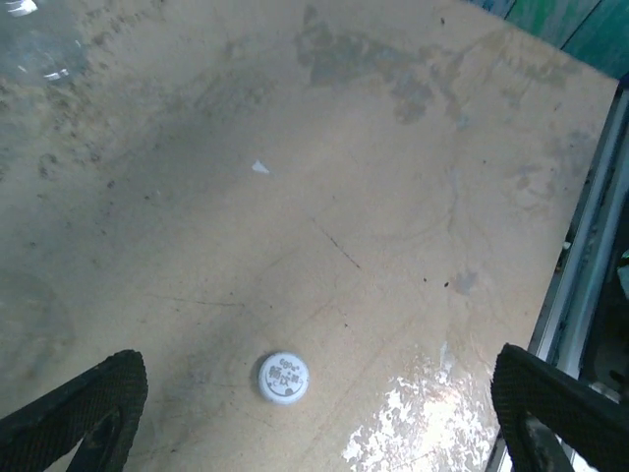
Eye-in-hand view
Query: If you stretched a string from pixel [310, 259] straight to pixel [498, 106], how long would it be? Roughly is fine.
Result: 0.25 meters
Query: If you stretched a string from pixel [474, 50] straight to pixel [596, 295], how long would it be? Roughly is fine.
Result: 0.27 meters
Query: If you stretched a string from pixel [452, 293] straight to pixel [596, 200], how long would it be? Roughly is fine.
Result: 0.20 meters
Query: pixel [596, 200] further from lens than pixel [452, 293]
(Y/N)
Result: Y
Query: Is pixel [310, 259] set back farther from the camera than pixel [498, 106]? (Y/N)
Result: N
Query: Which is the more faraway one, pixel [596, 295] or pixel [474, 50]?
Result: pixel [474, 50]
